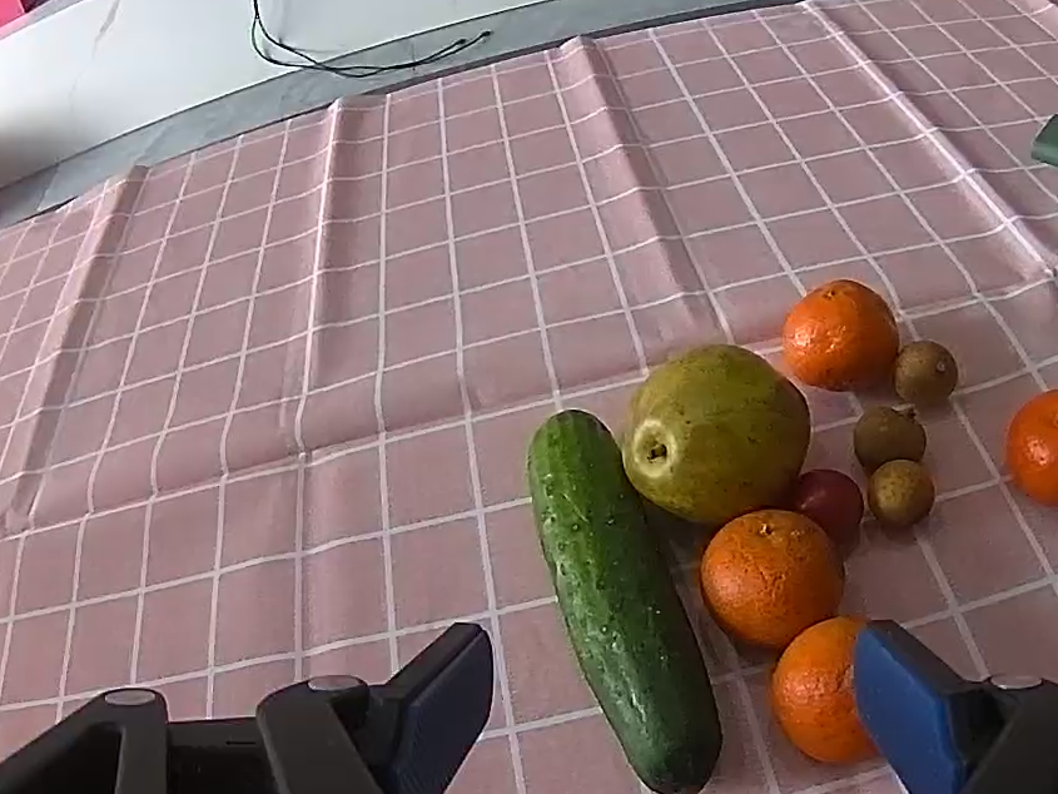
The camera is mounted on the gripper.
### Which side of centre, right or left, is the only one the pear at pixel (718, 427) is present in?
right

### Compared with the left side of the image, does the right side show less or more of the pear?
more

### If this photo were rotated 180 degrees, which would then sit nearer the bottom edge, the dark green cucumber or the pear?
the pear

